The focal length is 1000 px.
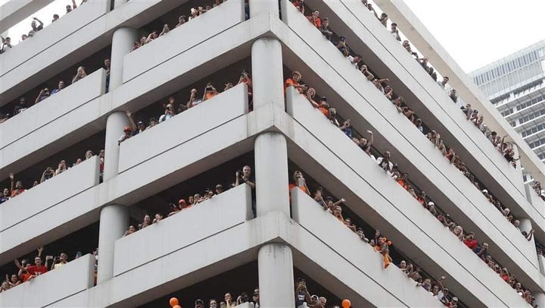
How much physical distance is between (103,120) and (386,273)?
10.1 m

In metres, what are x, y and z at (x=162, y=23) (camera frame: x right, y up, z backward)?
(-3.72, 4.41, -33.78)

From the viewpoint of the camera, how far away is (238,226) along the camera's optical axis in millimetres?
25312

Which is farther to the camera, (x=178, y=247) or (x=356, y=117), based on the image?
(x=356, y=117)

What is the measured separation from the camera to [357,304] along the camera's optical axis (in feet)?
90.8

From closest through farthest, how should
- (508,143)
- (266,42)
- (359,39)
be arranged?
(266,42) < (359,39) < (508,143)

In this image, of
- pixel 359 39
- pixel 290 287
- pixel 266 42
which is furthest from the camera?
pixel 359 39

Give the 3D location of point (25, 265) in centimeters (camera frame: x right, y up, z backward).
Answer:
(-775, -350, -3136)

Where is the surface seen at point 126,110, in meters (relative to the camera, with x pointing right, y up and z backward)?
(-4.54, 1.36, -31.16)

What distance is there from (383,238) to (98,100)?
10.0 meters

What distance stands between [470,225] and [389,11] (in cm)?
900

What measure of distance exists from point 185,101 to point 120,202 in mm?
4374

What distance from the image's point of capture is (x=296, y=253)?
82.6 feet

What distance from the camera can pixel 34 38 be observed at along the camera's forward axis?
36.1 meters

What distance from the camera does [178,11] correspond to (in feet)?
109

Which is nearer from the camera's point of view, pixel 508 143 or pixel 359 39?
pixel 359 39

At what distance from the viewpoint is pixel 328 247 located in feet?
87.1

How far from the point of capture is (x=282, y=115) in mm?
26797

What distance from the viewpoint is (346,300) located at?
82.9 feet

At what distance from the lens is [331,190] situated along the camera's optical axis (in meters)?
29.3

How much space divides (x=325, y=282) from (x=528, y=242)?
17397 mm

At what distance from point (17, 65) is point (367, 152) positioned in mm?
13572
